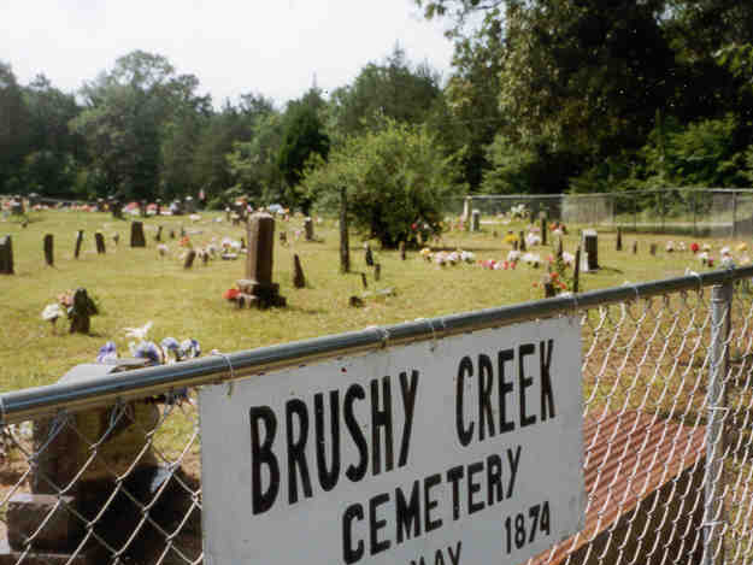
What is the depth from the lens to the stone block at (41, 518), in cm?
402.3
